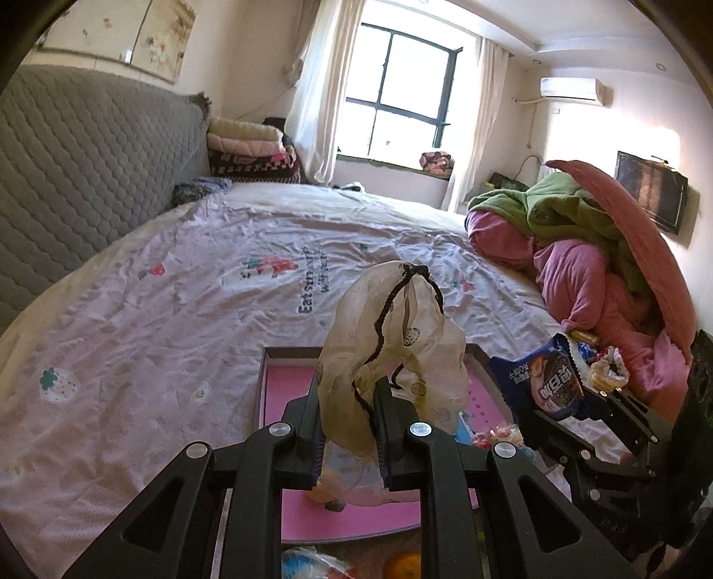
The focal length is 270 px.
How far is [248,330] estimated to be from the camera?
37.2cm

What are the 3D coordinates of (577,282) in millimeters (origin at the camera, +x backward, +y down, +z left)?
(-536, -60, -584)

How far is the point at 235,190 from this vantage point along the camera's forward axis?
1.247 m

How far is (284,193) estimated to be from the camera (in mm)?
1266

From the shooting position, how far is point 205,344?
1.068 feet

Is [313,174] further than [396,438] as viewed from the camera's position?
Yes

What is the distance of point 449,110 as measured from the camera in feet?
9.149

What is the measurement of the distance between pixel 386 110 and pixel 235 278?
339.0 centimetres

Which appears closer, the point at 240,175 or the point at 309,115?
the point at 240,175

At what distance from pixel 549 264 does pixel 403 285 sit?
2.587ft

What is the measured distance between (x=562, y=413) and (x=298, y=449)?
0.159 m

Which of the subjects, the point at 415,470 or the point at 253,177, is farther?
the point at 253,177

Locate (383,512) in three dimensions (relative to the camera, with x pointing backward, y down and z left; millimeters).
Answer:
(-190, 181, -27)

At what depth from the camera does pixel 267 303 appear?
436 mm

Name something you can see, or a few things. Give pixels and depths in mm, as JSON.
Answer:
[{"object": "pale printed bedsheet", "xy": [156, 311], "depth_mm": 350}, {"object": "pink-lined tray", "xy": [284, 387], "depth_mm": 304}]

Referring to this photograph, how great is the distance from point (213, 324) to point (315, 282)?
21.8 cm

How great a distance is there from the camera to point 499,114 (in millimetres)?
2283

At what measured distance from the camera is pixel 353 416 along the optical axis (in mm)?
83
